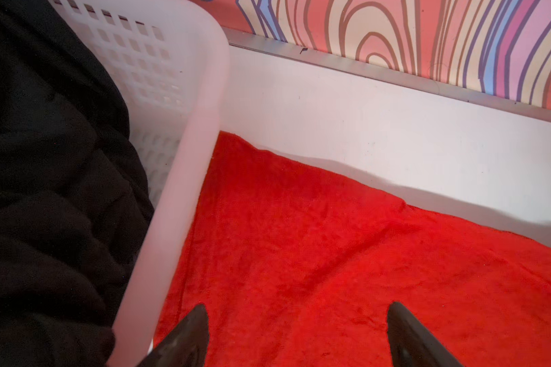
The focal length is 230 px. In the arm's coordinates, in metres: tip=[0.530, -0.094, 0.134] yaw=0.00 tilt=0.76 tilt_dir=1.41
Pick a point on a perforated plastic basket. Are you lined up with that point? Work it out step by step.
Perforated plastic basket: pixel (156, 40)
Where the gripper would land, going straight down: (272, 289)
Error right in the image: about -0.086 m
Error up in the image: about 0.154 m
Image right, in the arm's axes = (cos(yaw), sin(yaw)) = (cos(0.00), sin(0.00)) = (1.000, 0.000)
Image up, in the arm's axes = (-sin(yaw), cos(yaw)) = (0.000, 1.000)
Move = error right * image right + error up * image up = -0.086 * (1.000, 0.000) + 0.154 * (0.000, 1.000) = (-0.086, 0.154) m
Goal = tip + move = (0.530, -0.094) + (-0.086, 0.154) = (0.444, 0.060) m
Distance to move = sqrt((-0.086)^2 + 0.154^2) = 0.176 m
Lined up (within 0.02 m)? 0.176 >= 0.02, so no
